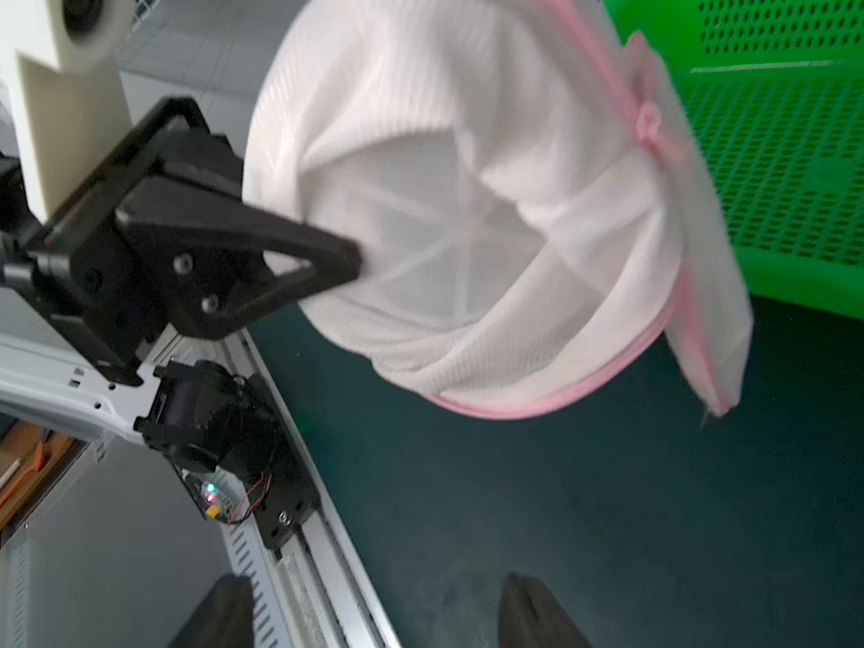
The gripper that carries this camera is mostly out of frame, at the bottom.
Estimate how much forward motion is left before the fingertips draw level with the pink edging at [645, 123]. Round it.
9 cm
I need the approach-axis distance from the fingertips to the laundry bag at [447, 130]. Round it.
8 cm
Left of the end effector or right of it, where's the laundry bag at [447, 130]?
right
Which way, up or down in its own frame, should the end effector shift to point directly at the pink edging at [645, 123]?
up
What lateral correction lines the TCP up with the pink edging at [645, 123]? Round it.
8 cm right
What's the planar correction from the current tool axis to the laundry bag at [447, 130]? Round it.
2 cm right / 7 cm up
